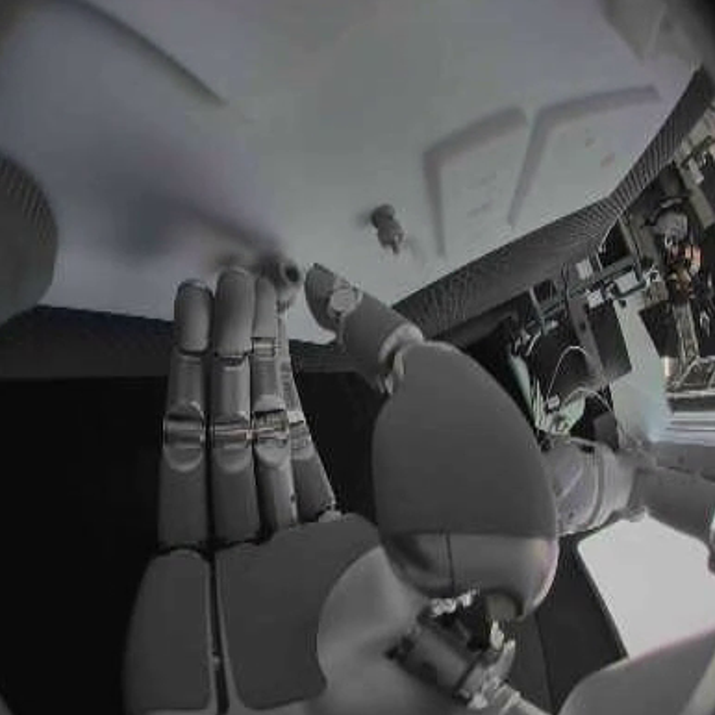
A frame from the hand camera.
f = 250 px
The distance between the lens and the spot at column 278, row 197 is 3.7 in.
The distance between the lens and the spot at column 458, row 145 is 3.7 in.
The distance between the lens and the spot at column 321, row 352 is 14.7 in.
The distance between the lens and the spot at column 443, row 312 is 17.4 in.
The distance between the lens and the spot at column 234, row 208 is 3.5 in.
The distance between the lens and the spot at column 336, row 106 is 2.7 in.
